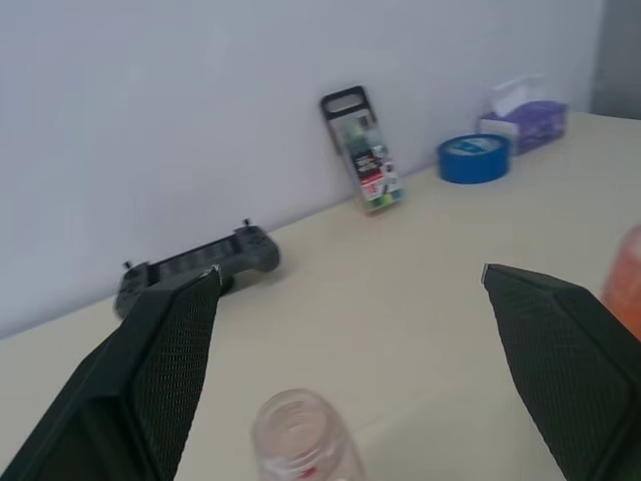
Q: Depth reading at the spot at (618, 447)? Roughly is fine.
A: 6cm
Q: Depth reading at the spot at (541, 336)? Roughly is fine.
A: 8cm
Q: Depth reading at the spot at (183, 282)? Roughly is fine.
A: 9cm
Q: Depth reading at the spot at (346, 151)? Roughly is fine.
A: 61cm
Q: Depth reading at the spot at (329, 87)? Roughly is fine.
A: 61cm
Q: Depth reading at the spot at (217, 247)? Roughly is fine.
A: 54cm
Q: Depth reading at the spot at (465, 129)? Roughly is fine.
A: 74cm
